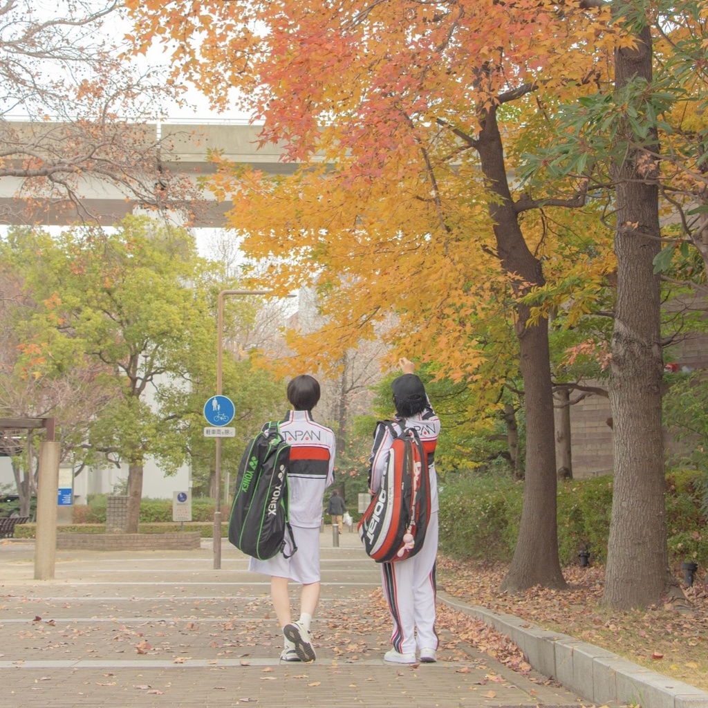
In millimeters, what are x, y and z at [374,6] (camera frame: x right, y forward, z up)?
(193, 8992, 3290)

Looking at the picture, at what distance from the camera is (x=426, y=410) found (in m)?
6.59

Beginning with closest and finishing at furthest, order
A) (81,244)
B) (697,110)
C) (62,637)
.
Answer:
(62,637)
(697,110)
(81,244)

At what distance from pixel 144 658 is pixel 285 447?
1.91m

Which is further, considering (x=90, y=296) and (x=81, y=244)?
(x=90, y=296)

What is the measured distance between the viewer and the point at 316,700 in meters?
5.19

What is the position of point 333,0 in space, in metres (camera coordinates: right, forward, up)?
(-0.20, 9.49, 3.53)

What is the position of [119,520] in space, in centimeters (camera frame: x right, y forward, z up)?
(-749, 3038, -534)

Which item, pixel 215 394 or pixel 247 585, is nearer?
pixel 247 585

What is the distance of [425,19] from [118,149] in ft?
15.1

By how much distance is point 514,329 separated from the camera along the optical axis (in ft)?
42.5

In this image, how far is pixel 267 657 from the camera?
6727mm

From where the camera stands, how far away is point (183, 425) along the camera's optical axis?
3002 cm

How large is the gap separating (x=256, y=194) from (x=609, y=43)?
4.62 meters

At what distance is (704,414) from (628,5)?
15.2 feet

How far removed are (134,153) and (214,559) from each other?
28.5ft

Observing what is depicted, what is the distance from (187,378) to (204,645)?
914 inches

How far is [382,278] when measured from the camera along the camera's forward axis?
34.7 ft

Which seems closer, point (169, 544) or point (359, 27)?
point (359, 27)

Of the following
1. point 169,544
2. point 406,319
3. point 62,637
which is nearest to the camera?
point 62,637

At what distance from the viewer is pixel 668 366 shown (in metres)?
15.6

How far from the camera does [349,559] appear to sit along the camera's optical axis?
71.7ft

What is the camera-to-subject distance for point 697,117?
394 inches
